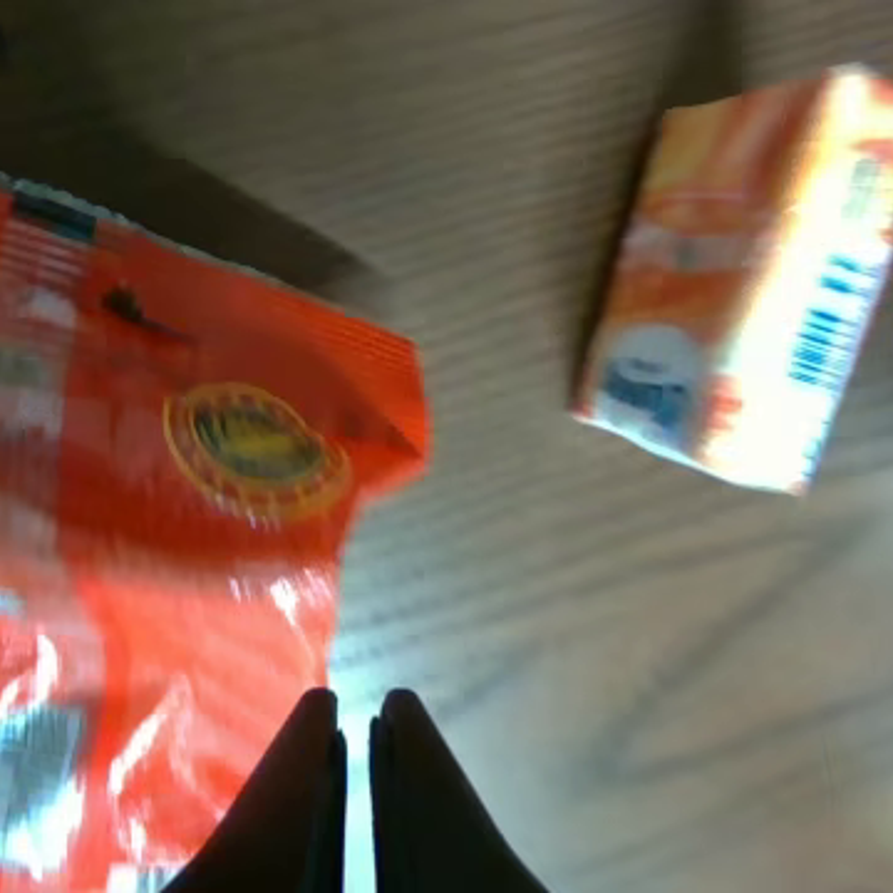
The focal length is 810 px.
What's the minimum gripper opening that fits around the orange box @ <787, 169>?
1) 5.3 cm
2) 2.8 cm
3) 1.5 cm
1
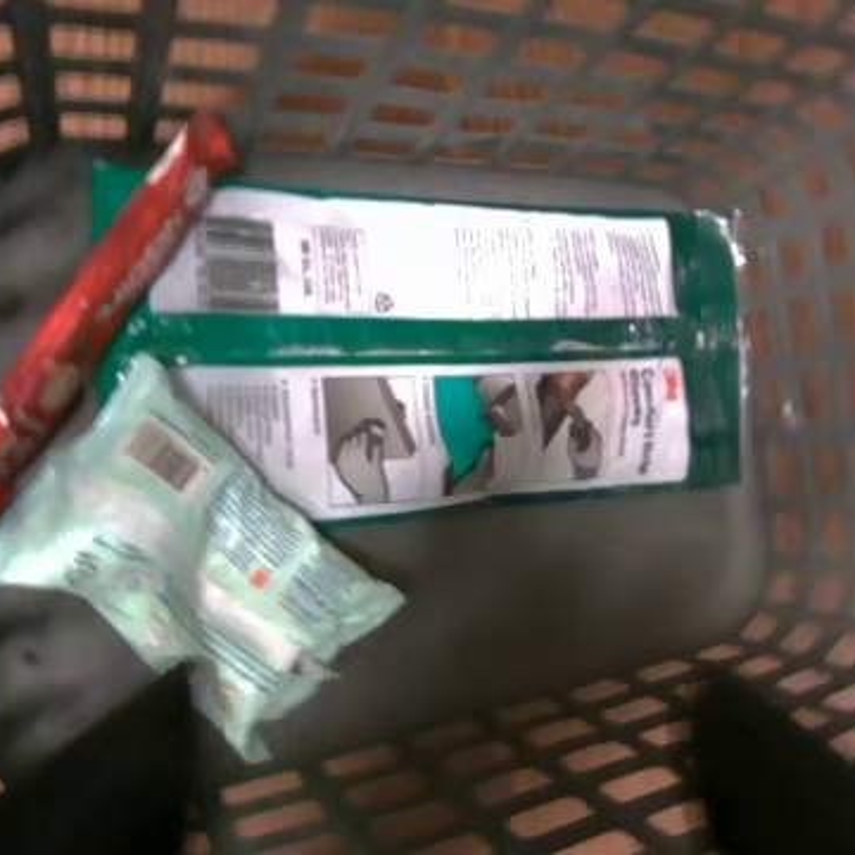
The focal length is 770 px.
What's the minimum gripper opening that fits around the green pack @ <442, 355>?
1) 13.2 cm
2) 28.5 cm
1
